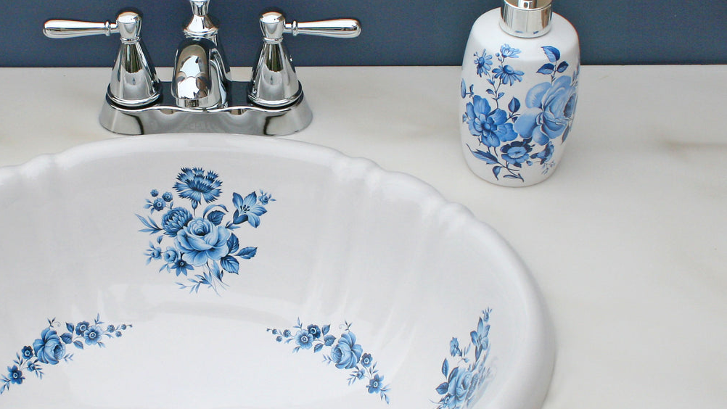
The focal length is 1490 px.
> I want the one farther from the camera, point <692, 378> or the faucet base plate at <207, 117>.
The faucet base plate at <207, 117>, by depth.
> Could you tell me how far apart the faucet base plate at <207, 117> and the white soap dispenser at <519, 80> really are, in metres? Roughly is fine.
Roughly 0.24 m.
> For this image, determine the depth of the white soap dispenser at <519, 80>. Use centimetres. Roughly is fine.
It's about 101 cm away.
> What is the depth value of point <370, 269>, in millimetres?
It's about 1077 mm away.
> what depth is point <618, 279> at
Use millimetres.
Estimated at 999 mm.
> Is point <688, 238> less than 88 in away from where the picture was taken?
yes
